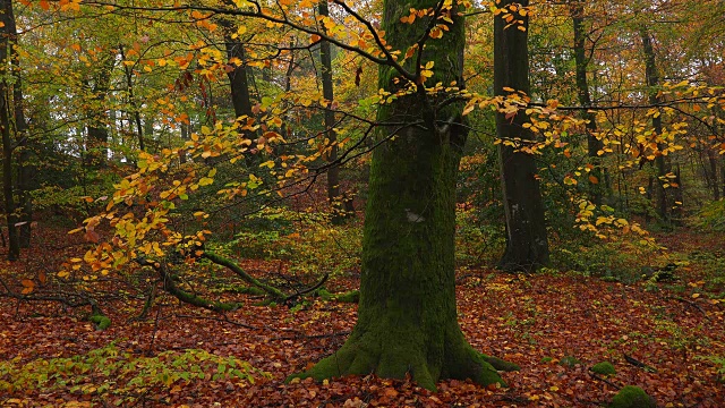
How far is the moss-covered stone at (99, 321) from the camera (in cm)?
636.7
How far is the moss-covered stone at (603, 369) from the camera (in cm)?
498.4
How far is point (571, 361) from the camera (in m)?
5.34
